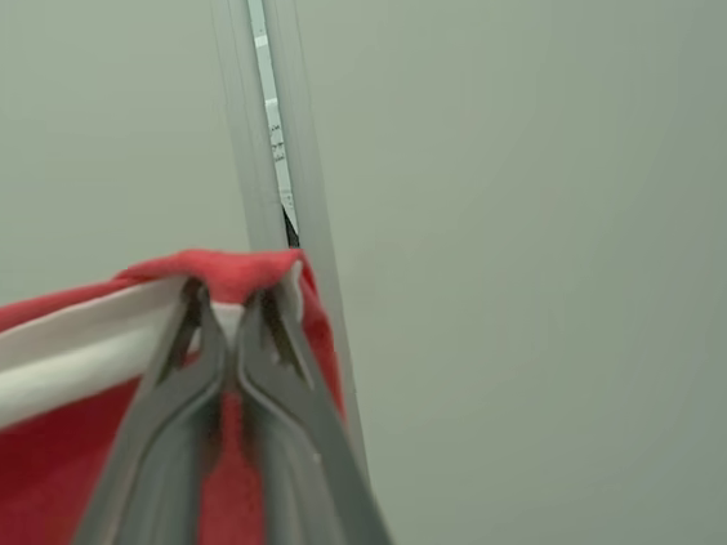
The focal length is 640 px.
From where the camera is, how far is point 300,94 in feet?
1.973

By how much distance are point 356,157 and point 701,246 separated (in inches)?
11.57

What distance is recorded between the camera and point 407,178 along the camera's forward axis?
0.610 metres

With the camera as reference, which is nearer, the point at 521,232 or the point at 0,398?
the point at 0,398

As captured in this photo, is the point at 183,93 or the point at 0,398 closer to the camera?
the point at 0,398

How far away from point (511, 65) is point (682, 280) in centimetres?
23.1

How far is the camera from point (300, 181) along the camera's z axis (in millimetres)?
608

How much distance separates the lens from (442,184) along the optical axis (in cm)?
60.9

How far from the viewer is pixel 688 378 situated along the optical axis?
61.4 cm

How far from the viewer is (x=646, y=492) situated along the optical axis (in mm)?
620

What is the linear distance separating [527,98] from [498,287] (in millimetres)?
169

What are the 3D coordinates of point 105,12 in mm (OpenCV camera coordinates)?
(-256, -264, 595)

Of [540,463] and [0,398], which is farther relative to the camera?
[540,463]

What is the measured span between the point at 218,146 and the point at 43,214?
20.4 cm

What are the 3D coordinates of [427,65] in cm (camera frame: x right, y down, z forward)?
(5.7, -18.9, 60.1)

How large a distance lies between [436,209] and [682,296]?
21.1cm

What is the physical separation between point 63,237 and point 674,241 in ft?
1.844

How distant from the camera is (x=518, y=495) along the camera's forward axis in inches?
24.68

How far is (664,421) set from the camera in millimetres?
617

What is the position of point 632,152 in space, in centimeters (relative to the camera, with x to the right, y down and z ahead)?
(22.2, -10.2, 59.9)

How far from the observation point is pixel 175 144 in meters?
0.604
